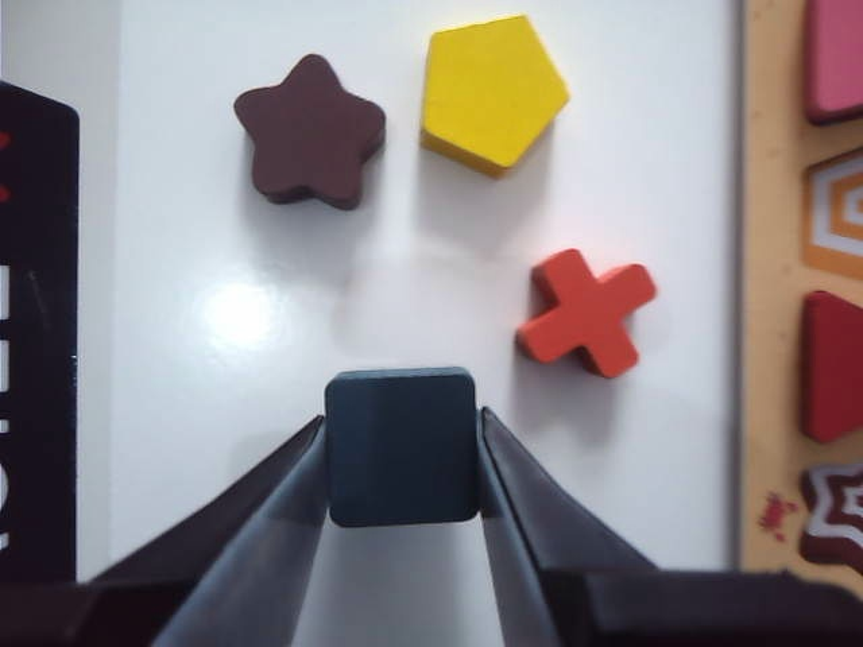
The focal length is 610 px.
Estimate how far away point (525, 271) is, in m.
0.164
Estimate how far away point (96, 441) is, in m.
0.151
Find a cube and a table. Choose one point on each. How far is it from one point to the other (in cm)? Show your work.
Cube: at (402, 446), depth ≈ 11.1 cm
Table: at (406, 283), depth ≈ 16.0 cm
Difference in the image plane ≈ 3.3 cm
Depth difference = 16.0 - 11.1 = 4.9 cm
Straight-line distance = sqrt(difference in the image plane^2 + depth difference^2) = sqrt(3.3^2 + 4.9^2) = 5.9 cm
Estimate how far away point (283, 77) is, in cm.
15.7
